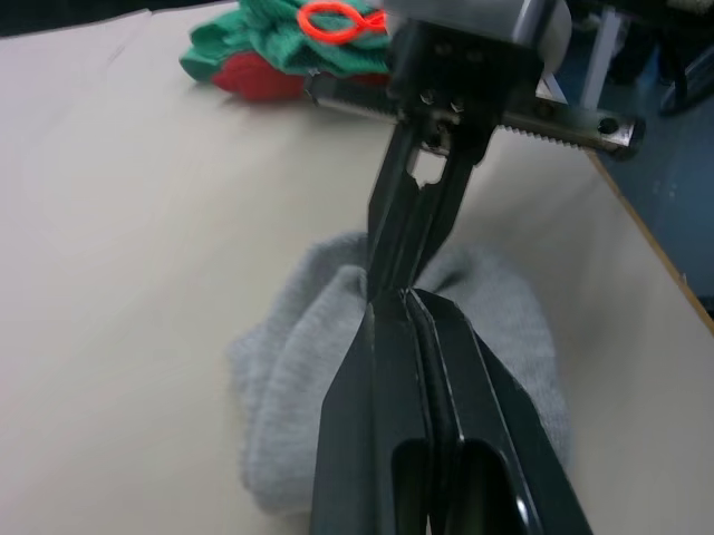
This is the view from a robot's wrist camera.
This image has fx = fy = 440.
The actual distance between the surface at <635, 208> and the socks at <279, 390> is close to 7.1 in.
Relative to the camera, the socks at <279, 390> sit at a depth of 4.1 in.
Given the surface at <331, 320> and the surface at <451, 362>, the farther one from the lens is the surface at <331, 320>.
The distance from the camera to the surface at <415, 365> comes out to 2.6 in.
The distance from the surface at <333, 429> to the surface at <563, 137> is 4.8 in.
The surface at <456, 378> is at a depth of 2.5 in.
